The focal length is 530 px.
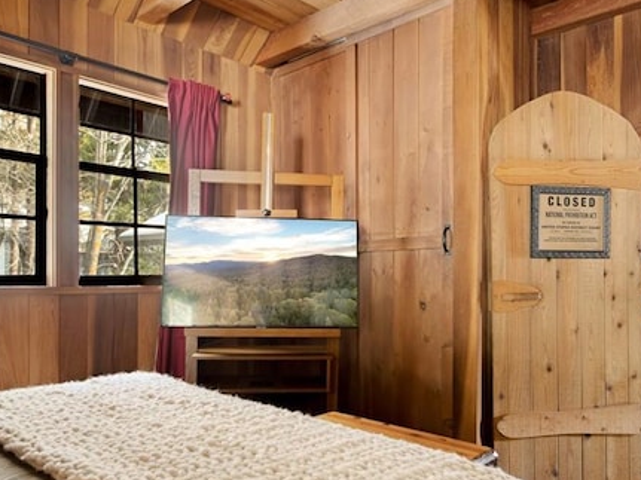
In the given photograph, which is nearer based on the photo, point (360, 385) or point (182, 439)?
point (182, 439)

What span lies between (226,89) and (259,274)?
1559mm

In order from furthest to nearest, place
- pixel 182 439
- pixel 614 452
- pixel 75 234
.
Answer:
pixel 75 234 > pixel 614 452 > pixel 182 439

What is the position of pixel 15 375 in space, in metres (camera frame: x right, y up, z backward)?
(-1.60, -0.71, -2.79)

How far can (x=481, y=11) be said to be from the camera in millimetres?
2831

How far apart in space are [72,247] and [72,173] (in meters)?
0.43

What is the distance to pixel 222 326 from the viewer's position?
113 inches

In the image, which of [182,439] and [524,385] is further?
[524,385]

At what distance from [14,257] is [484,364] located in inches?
103

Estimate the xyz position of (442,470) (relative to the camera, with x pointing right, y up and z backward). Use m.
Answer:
(0.21, -0.40, -0.91)

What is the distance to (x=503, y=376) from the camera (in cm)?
254

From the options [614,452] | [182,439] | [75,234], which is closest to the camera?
[182,439]

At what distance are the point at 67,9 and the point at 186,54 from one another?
75cm

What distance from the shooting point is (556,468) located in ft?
8.24

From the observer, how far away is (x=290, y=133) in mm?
3887

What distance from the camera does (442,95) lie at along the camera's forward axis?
2.99 meters

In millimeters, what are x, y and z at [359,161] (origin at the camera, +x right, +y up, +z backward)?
(249, 504, -3433)

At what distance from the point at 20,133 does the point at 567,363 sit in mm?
3124

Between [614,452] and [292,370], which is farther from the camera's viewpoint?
[292,370]

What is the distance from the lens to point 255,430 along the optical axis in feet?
3.62

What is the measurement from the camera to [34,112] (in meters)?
3.03

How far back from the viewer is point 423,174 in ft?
10.1

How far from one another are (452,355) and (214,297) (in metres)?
1.33
